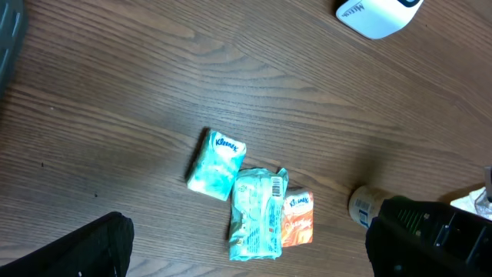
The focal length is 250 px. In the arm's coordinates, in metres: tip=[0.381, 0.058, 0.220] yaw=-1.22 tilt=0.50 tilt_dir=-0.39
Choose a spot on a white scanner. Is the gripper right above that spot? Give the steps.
White scanner: pixel (377, 18)
Going straight down, the gripper lands at: (182, 148)
Error right in the picture: about 0.251 m
Error up in the picture: about 0.172 m
Picture right, in the arm's axes = (cos(yaw), sin(yaw)) = (cos(-1.22), sin(-1.22)) = (0.344, -0.939)
Picture up, in the arm's axes = (-sin(yaw), cos(yaw)) = (0.939, 0.344)
Move = error right * picture right + error up * picture up = 0.251 * (0.344, -0.939) + 0.172 * (0.939, 0.344) = (0.248, -0.177) m
New position = tip + move = (0.381, 0.058) + (0.248, -0.177) = (0.629, -0.119) m
Length of the move = sqrt(0.248^2 + (-0.177)^2) = 0.305 m
Lined up (within 0.02 m)? 0.305 >= 0.02, so no
